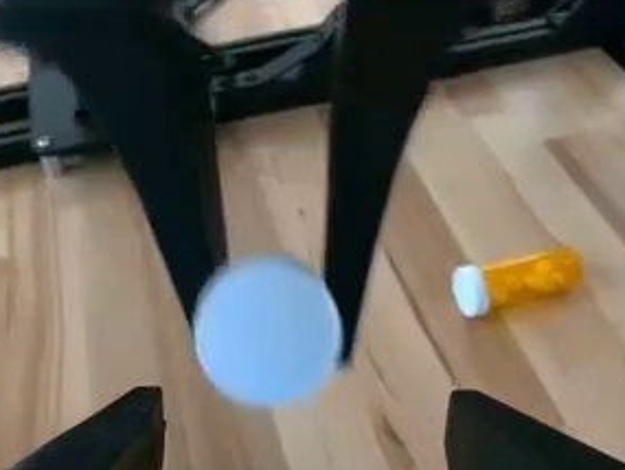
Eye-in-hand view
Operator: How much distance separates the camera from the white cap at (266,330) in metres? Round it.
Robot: 0.12
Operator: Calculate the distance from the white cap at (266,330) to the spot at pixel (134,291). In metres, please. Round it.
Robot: 0.30
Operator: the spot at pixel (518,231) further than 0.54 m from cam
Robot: no
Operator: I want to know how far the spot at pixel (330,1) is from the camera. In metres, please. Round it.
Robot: 0.61
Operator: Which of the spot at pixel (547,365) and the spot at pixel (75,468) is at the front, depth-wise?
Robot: spot at pixel (75,468)
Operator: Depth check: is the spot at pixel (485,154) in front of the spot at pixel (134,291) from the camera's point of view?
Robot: no
